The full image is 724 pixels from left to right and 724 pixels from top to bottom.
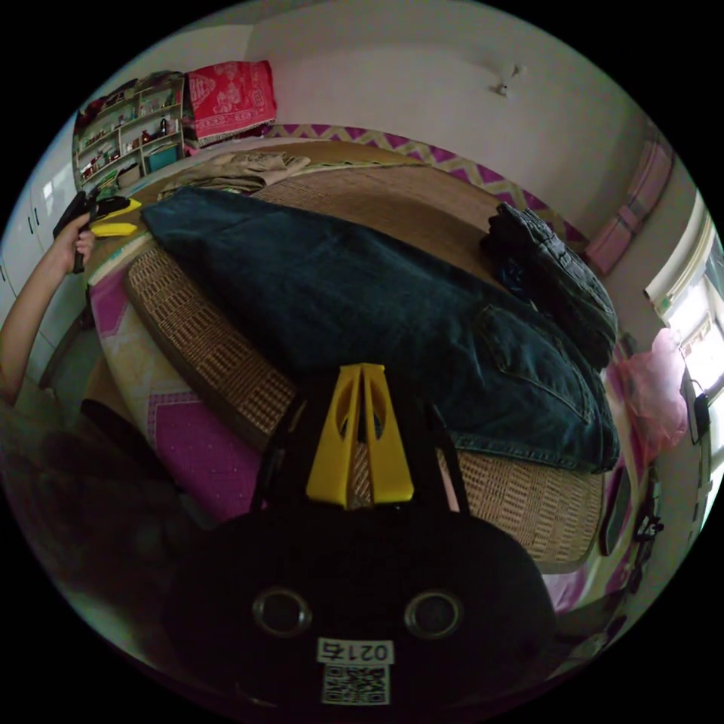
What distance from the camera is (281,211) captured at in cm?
39.9

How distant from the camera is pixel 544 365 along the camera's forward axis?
0.882 feet

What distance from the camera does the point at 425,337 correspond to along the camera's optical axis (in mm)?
272

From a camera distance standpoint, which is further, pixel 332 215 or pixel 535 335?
pixel 332 215

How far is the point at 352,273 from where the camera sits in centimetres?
31.7

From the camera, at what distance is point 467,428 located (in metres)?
0.229

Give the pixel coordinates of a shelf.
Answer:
[128,128]

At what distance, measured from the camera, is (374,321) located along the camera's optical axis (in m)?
0.274

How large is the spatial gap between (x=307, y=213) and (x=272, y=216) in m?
0.079

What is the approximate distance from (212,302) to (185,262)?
158 millimetres

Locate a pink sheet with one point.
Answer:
(188,437)

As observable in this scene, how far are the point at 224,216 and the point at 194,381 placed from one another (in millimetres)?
430

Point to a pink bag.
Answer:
[652,392]

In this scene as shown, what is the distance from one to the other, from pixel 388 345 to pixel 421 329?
0.059 m

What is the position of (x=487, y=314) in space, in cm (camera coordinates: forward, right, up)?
(31.1, 21.6, 9.2)

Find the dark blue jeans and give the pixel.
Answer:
(362,294)

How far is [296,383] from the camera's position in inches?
9.45

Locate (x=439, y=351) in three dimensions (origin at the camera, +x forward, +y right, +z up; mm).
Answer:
(262, 104, 22)

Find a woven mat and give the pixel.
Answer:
(211,339)

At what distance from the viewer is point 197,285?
286 millimetres

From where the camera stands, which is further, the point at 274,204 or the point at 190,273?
the point at 274,204
